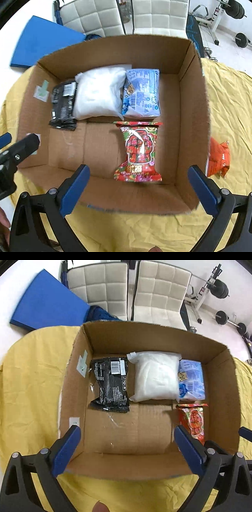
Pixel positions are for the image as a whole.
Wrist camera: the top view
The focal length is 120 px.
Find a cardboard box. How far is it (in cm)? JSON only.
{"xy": [194, 101], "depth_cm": 17.8}
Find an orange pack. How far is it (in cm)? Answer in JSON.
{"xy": [218, 157], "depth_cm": 20.4}
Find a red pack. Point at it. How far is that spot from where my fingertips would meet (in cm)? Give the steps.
Where the fingertips would meet: pixel (138, 165), depth ~ 12.9 cm
Red pack: pixel (139, 151), depth ~ 22.1 cm
Ahead = object depth - fingertip depth = 22.1 - 12.9 = 9.2 cm
Right of the fingertips ~ 0.3 cm
Down from the fingertips ~ -0.1 cm
Straight-line distance = sqrt(ahead**2 + right**2 + down**2) = sqrt(9.2**2 + 0.3**2 + (-0.1)**2) = 9.2 cm
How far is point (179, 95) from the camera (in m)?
0.245
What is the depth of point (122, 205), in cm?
15.0
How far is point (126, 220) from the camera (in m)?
0.227
